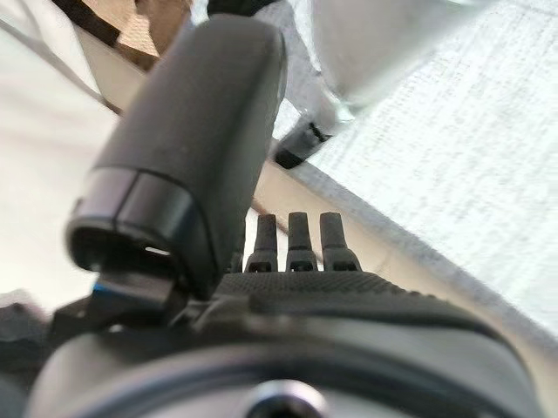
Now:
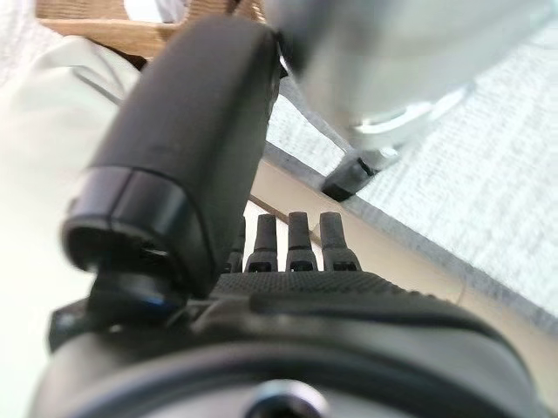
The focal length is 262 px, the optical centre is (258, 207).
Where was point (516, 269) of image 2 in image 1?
[444, 234]
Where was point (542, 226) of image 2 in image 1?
[472, 194]
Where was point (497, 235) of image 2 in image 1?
[431, 202]
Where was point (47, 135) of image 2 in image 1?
out of view
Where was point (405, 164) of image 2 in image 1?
[355, 130]
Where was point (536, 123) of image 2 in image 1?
[479, 92]
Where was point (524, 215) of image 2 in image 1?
[457, 183]
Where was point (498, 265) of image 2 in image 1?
[429, 229]
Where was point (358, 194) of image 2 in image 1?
[309, 160]
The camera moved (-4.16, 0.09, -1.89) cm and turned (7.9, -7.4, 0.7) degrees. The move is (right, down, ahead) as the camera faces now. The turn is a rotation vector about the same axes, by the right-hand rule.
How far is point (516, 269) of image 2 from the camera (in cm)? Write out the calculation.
Match in image 1: (444, 234)
Lens distortion: small
With the camera's turn undone = (444, 234) rotated by (-7.9, 7.4, -0.7) degrees = (507, 274)
Parallax in x = 507 − 516 = -9 px, too small to triangulate
Depth ≈ 56.3 cm
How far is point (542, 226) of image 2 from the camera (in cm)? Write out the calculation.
Match in image 1: (472, 194)
Lens distortion: small
With the camera's turn undone = (472, 194) rotated by (-7.9, 7.4, -0.7) degrees = (536, 228)
Parallax in x = 536 − 542 = -6 px, too small to triangulate
Depth ≈ 54.2 cm
